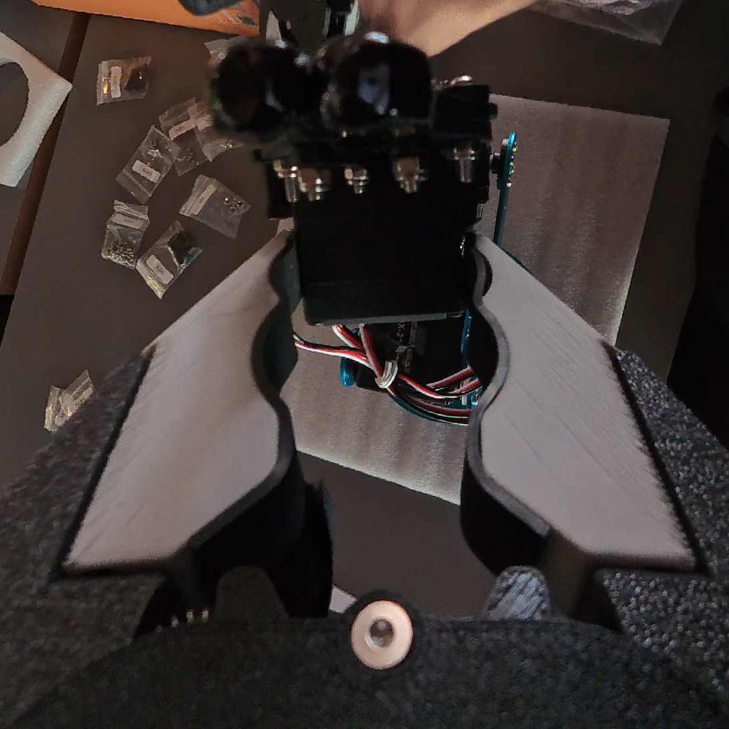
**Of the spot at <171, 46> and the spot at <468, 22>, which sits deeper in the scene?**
the spot at <171, 46>

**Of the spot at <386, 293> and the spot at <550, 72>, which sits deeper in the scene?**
the spot at <550, 72>

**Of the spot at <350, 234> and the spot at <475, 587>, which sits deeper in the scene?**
the spot at <475, 587>

